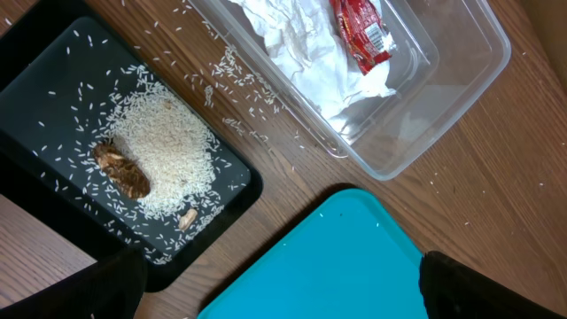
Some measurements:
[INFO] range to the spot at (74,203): 31 cm
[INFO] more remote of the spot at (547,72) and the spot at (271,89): The spot at (547,72)
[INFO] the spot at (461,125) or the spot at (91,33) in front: The spot at (91,33)
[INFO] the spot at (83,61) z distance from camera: 29 cm
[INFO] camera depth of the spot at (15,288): 32 cm
